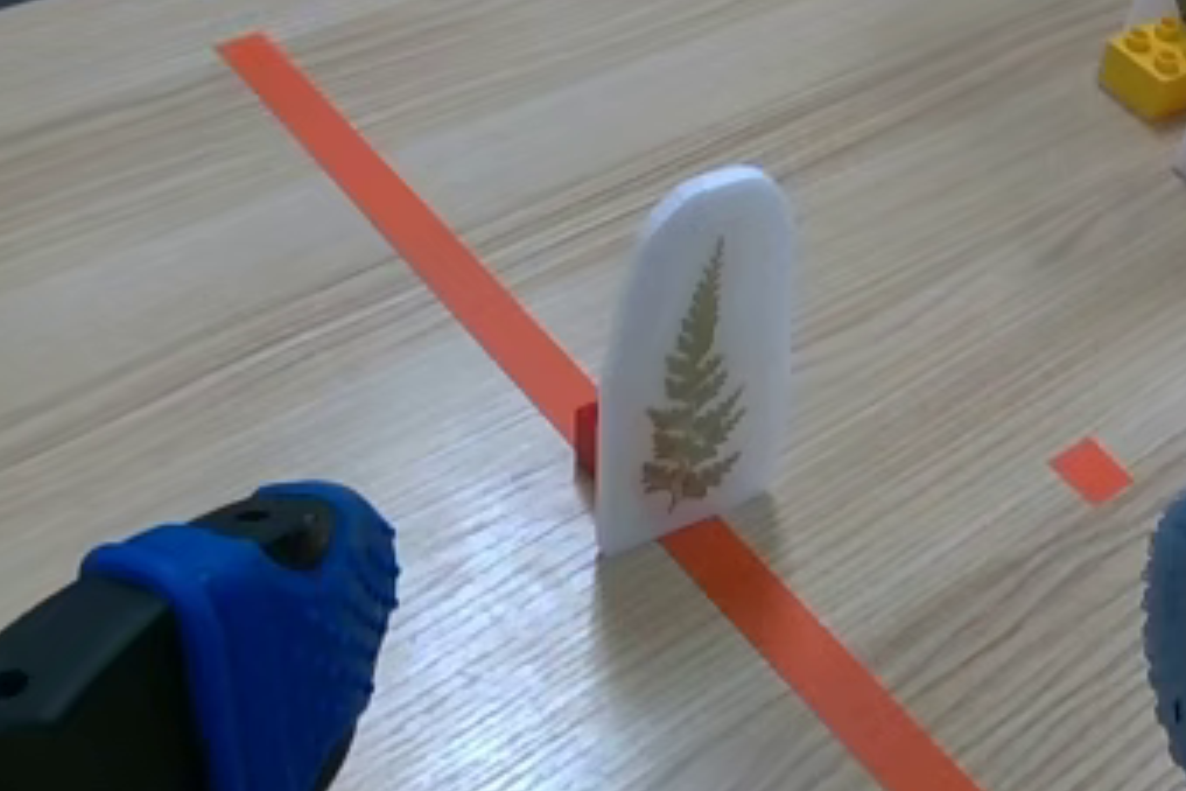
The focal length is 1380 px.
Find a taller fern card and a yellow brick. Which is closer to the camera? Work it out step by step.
Taller fern card: pixel (694, 397), depth ≈ 34.4 cm
Yellow brick: pixel (1159, 64), depth ≈ 52.8 cm
Depths: 34.4 < 52.8
Closer: taller fern card
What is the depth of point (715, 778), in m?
0.341
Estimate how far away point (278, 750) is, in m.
0.110
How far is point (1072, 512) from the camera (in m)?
0.407
